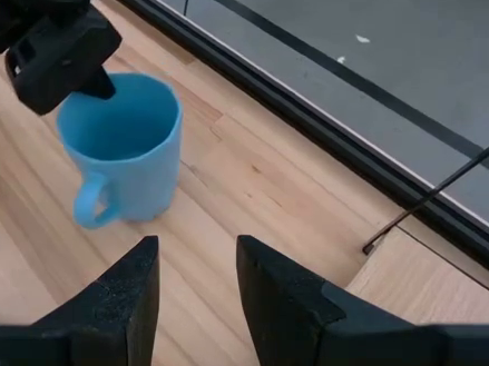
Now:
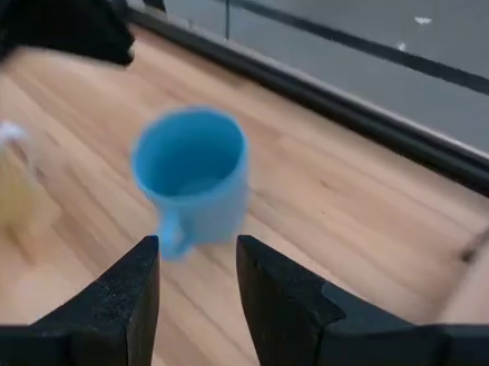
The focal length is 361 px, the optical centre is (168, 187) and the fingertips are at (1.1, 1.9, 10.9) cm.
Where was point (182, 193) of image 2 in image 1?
[108, 156]
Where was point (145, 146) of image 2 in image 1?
[79, 106]
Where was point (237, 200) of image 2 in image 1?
[168, 170]
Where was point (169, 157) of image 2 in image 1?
[107, 119]
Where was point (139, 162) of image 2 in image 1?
[68, 121]
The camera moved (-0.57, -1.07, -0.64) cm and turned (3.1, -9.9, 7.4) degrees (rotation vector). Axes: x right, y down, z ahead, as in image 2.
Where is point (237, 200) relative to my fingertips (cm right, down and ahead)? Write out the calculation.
Same point in image 1: (168, 170)
Lens distortion: small, but the shift is too small to rely on once the turn is undone
Depth ≈ 28.4 cm
Right of the camera = (x - centre x) × depth / focal length = (237 - 168) × 28.4 / 361 = 5.4 cm
Down from the camera = (y - centre y) × depth / focal length = (200 - 187) × 28.4 / 361 = 1.0 cm
From the fingertips = (right, down, depth) - fingertips = (5.4, 1.0, 28.4) - (1.1, 1.9, 10.9) = (4.3, -0.9, 17.5) cm
Would closing now pinch that exact spot? no
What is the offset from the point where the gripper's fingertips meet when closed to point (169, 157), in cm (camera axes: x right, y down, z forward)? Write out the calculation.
Same point in image 1: (107, 119)
Lens distortion: small
Without the rotation = (107, 119) rotated by (-3.1, 9.9, -7.4) degrees = (163, 144)
Shift in y = 144 - 157 = -13 px
Pixels from centre = 144 - 187 = -43 px
Depth = (focal length × move down - pixels from centre × move ahead) / shift = (361 × (-1.07) - (-43) × (-0.64)) / (-13) = (-386.27 - 27.52) / (-13) = -413.79 / (-13) = 31.8 cm
Right of the camera = (x - centre x) × depth / focal length = (169 - 168) × 31.8 / 361 = 0.1 cm
Down from the camera = (y - centre y) × depth / focal length = (157 - 187) × 31.8 / 361 = -2.6 cm
From the fingertips = (right, down, depth) - fingertips = (0.1, -2.6, 31.8) - (1.1, 1.9, 10.9) = (-1.0, -4.5, 20.9) cm
Would closing now pinch that exact spot? no
